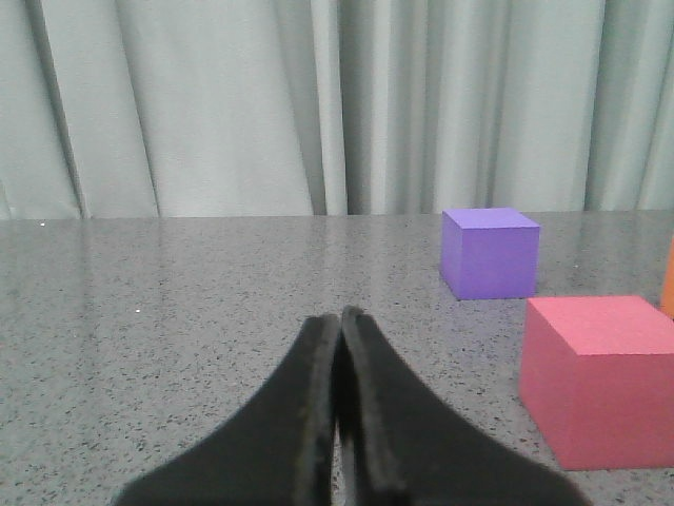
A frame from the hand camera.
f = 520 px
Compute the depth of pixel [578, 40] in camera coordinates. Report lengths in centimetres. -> Approximately 61.4 centimetres.
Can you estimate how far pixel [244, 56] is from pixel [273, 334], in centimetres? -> About 38.0 centimetres.
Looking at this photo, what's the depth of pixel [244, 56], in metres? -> That's 0.612 metres.
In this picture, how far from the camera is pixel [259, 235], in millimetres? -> The camera is 587 millimetres from pixel [259, 235].
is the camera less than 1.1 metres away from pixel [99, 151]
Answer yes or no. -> yes
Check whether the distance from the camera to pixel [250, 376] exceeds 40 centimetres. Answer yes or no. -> no
